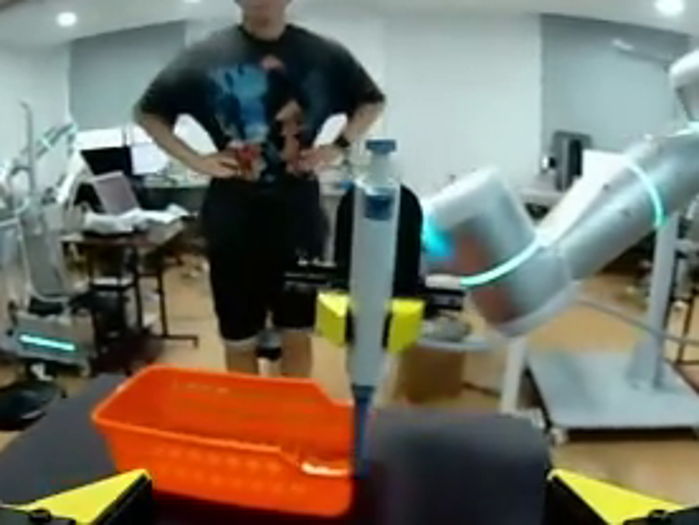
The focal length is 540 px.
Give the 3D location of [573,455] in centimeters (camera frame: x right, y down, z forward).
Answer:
(87.4, 74.2, 187.0)

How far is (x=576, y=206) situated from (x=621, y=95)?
5.207 metres

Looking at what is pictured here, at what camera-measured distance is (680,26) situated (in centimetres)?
431.3

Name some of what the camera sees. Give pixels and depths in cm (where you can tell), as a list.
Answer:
- bin [231, 440]
- pipette [376, 280]: 30.7 cm

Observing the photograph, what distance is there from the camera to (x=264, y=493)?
1.654 ft

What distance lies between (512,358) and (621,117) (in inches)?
163.43

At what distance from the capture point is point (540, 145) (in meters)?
5.068

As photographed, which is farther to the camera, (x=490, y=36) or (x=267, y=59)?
(x=490, y=36)

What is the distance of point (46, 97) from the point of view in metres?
5.467

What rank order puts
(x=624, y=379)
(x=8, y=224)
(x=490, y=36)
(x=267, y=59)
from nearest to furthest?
1. (x=267, y=59)
2. (x=624, y=379)
3. (x=8, y=224)
4. (x=490, y=36)

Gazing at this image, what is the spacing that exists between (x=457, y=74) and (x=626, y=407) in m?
3.865

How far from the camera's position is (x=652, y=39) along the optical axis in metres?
4.603

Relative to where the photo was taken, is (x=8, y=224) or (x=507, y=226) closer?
(x=507, y=226)

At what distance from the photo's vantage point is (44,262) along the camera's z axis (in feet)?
8.596

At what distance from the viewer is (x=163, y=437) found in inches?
19.50

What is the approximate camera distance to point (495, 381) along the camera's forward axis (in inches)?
101.25

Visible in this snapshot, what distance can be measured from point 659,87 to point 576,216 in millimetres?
5411

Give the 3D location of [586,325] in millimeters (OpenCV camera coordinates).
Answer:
(1607, 420, 3389)
